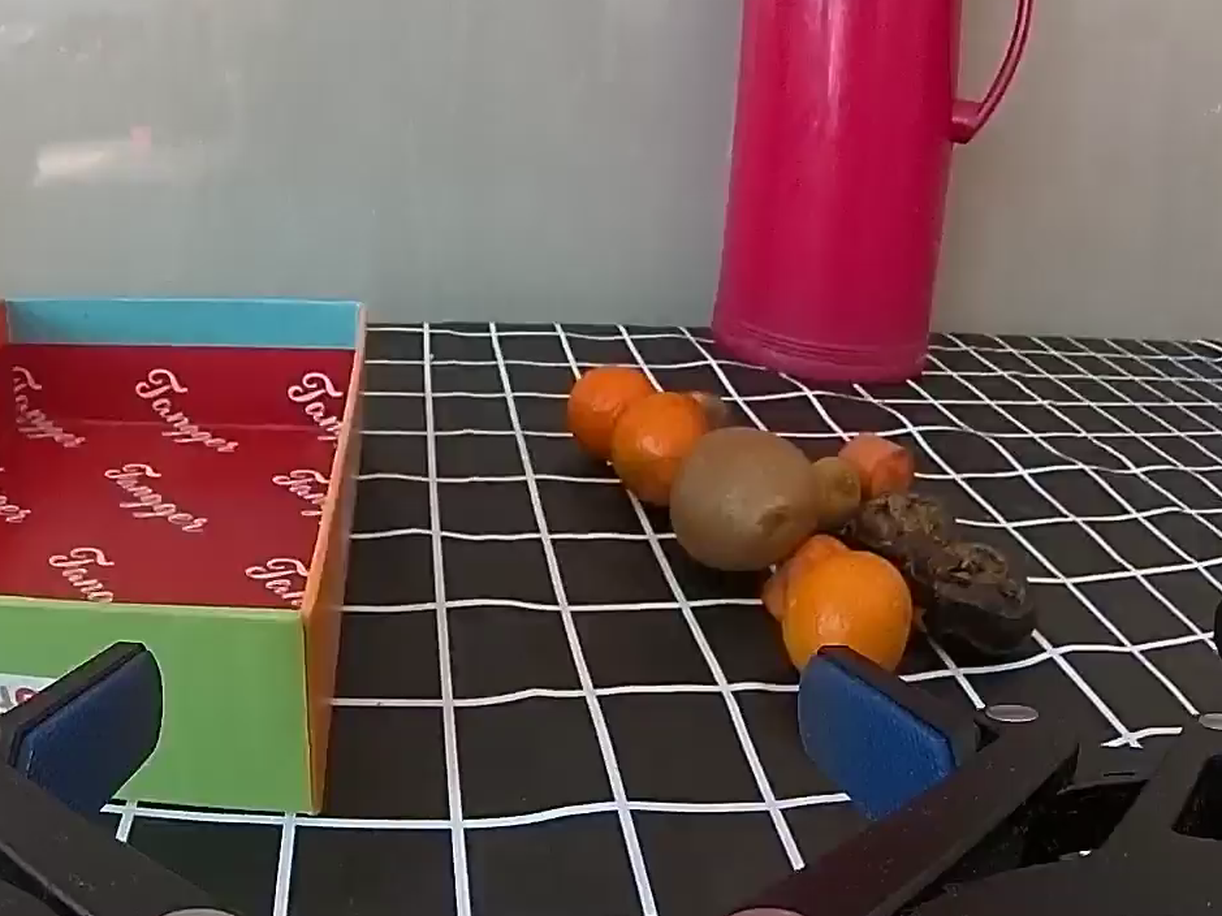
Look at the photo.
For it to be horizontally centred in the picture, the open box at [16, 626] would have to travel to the right.
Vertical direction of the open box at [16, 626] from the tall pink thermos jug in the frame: down
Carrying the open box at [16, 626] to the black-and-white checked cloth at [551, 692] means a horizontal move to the right in the frame.
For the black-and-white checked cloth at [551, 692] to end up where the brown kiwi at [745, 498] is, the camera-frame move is 6.3cm right, 5.1cm up and 3.3cm forward.
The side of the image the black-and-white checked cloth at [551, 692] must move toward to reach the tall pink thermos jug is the right.
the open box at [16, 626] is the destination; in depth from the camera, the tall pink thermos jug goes closer
